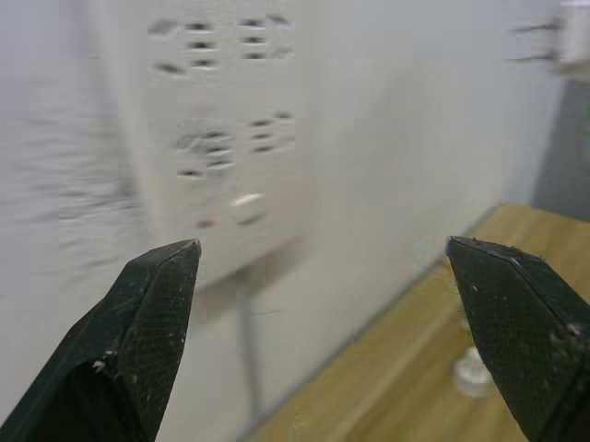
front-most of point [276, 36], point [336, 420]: point [276, 36]
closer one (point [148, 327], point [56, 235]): point [148, 327]
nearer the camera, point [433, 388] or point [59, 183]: point [59, 183]
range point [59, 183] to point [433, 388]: 31.8 centimetres
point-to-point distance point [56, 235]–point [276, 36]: 13.3 centimetres
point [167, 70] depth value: 13.7 centimetres
